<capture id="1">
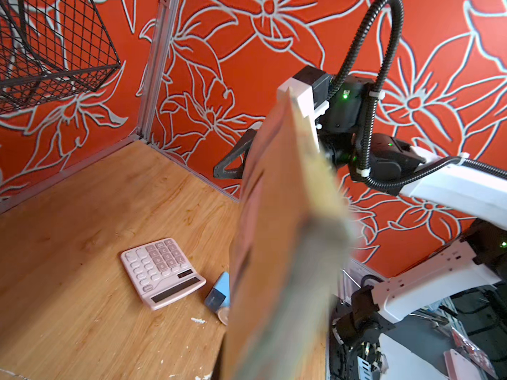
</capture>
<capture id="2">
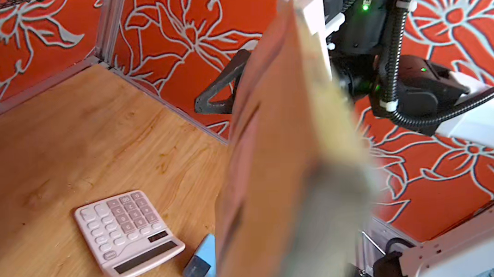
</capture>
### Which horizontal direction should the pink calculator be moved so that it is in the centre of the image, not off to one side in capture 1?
Right.

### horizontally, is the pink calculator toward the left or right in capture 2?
Left.

